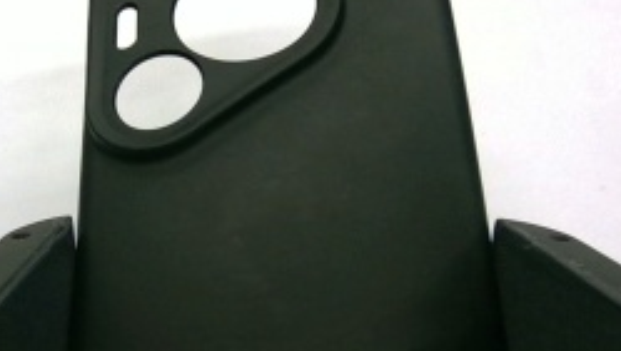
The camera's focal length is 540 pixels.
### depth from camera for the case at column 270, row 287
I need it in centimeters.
8.6

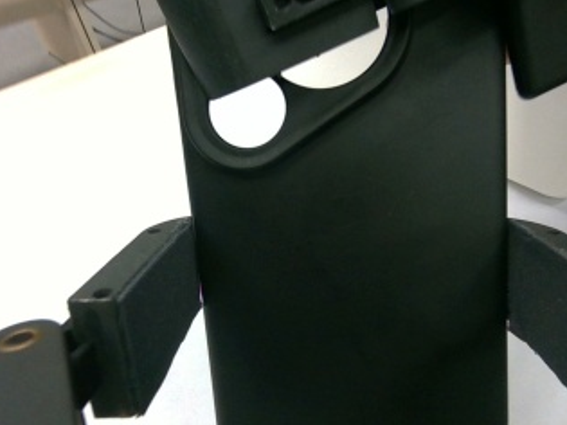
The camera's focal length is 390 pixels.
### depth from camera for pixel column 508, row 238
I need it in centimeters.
8.6

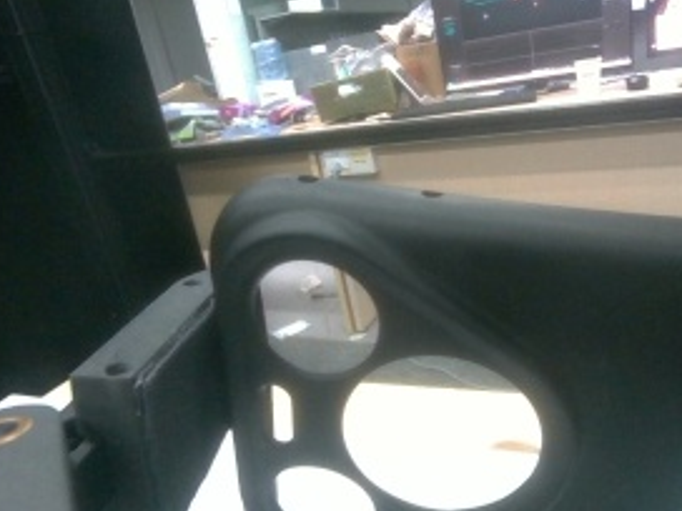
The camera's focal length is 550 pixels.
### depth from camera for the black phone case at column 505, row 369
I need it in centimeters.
7.4

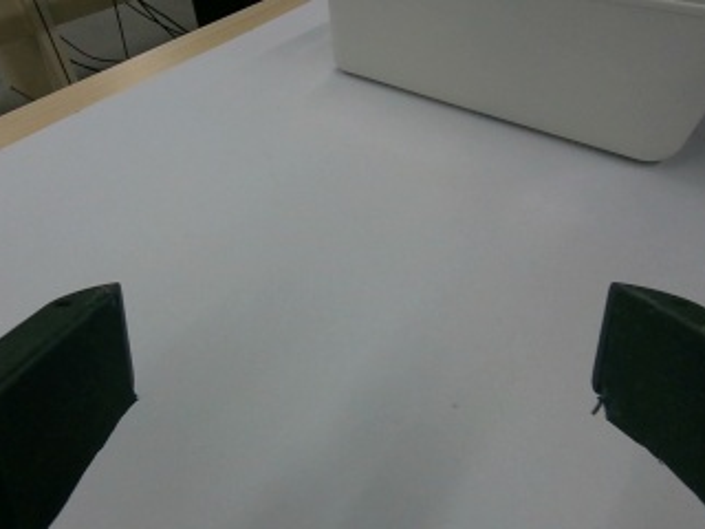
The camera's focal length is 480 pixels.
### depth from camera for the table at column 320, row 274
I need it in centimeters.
25.3

